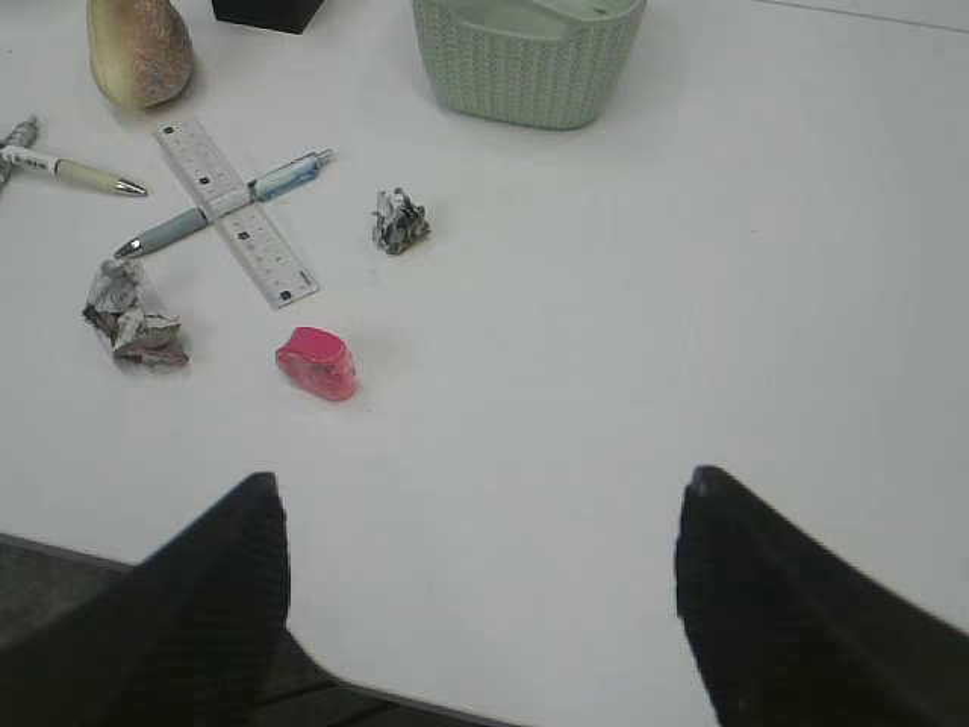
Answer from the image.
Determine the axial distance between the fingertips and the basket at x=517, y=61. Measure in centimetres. 40.3 cm
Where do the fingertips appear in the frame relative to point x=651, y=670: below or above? above
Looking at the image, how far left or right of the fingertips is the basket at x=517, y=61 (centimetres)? 3.1 cm right
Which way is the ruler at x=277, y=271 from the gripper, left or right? left
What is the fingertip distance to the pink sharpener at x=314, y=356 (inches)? 10.0 in
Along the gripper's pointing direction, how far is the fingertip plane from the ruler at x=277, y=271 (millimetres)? 315 mm
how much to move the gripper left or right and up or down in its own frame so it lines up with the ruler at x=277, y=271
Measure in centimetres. 11.3 cm left and 7.3 cm down
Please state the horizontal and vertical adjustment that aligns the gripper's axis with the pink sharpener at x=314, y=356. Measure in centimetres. 7.7 cm left and 8.6 cm down
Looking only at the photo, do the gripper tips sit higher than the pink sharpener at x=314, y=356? no
